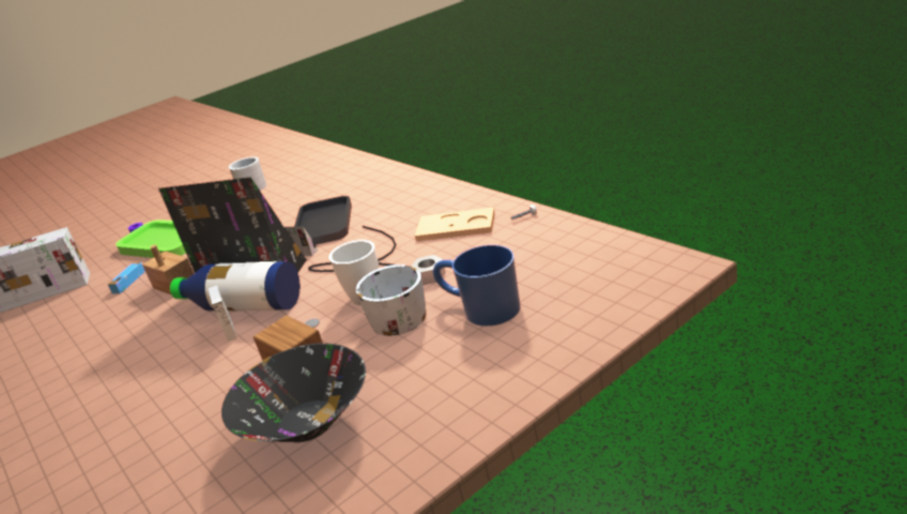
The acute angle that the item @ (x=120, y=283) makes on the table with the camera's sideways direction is 76°.
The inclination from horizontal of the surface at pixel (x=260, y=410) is 45°.
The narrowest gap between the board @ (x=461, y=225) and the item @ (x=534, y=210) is 0.027 m.
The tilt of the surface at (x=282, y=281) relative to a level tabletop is 90°.
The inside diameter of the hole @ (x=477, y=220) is 0.031 m.
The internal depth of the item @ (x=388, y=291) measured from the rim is 0.052 m.
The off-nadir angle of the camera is 62°.
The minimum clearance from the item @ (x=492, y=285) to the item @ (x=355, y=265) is 0.080 m.
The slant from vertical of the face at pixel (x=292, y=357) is 44°.
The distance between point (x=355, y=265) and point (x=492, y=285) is 0.188 m.
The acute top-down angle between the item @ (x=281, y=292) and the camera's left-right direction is 15°.
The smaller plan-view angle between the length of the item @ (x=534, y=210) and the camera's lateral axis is 23°.
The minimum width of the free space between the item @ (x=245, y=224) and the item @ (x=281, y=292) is 0.012 m.
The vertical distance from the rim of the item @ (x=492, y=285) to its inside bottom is 0.067 m.
